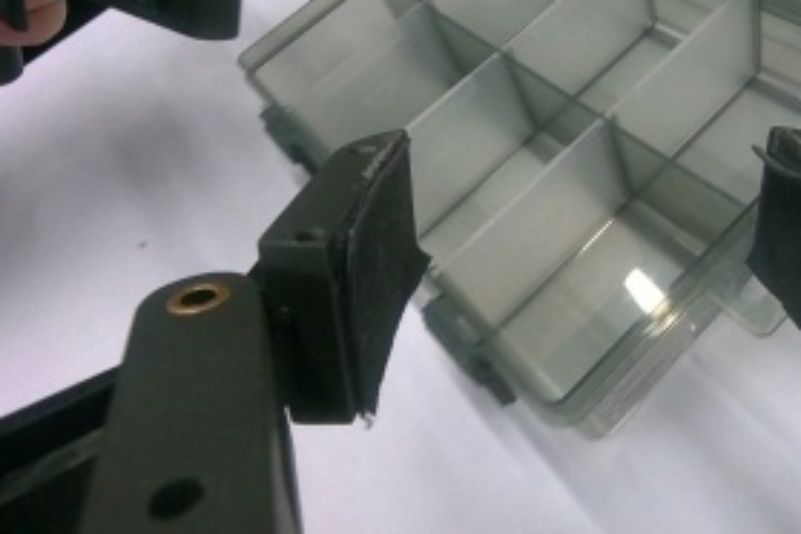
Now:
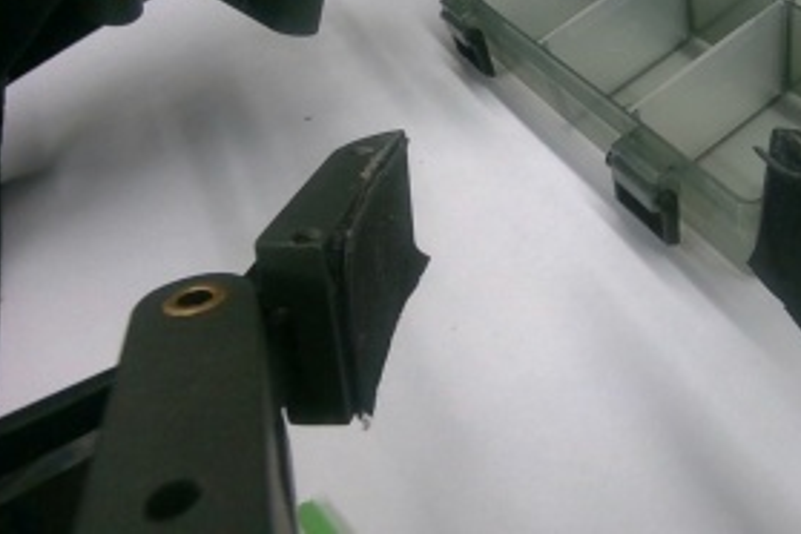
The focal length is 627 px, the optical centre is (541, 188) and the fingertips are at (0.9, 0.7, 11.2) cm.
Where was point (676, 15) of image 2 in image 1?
[515, 113]
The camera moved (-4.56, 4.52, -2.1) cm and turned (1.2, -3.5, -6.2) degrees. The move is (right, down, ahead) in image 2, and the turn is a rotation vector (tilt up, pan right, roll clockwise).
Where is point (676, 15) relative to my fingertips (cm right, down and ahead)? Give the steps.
Match in image 1: (515, 113)
Lens distortion: small
Corrected for the turn = (515, 113) rotated by (-1.2, 3.5, 6.2) degrees = (561, 126)
Shift in x = 561 - 676 = -115 px
Pixels from centre = 561 - 541 = 20 px
Depth = (focal length * move right - pixels from centre * move ahead) / shift = (627 * (-4.56) - 20 * (-2.1)) / (-115) = (-2859.12 - (-42)) / (-115) = -2817.12 / (-115) = 24.5 cm
Right of the camera = (x - centre x) * depth / focal length = (676 - 541) * 24.5 / 627 = 5.3 cm
Down from the camera = (y - centre y) * depth / focal length = (15 - 188) * 24.5 / 627 = -6.8 cm
From the fingertips = (right, down, depth) - fingertips = (5.3, -6.8, 24.5) - (0.9, 0.7, 11.2) = (4.4, -7.5, 13.3) cm
Would closing now pinch that exact spot? no
